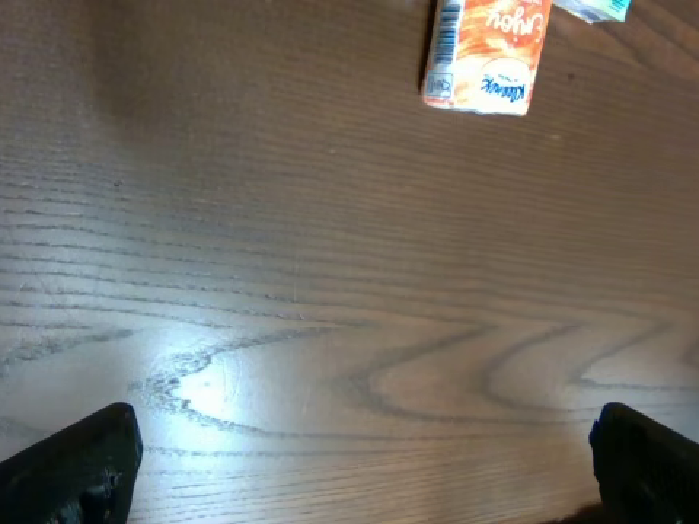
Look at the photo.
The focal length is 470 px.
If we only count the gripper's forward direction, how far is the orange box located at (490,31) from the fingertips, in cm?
17.5 cm.

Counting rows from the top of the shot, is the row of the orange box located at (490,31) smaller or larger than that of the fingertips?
Smaller.

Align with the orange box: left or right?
Right.

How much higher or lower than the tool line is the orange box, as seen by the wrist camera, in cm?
Up by 7.3 cm.

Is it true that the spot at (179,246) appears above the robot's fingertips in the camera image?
Yes.

